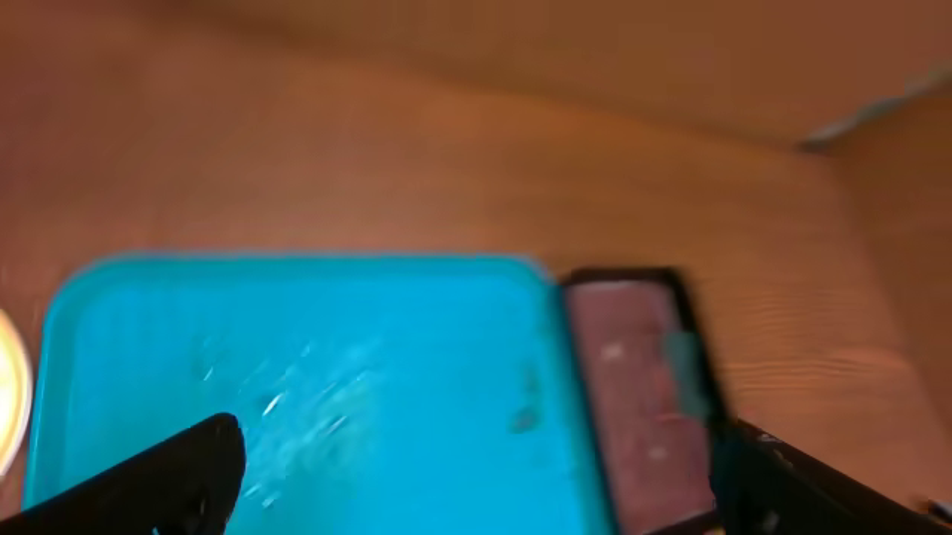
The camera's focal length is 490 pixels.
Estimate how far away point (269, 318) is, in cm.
37.6
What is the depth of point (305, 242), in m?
0.41
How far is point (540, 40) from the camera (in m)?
0.53
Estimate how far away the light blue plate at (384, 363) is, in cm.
37.7
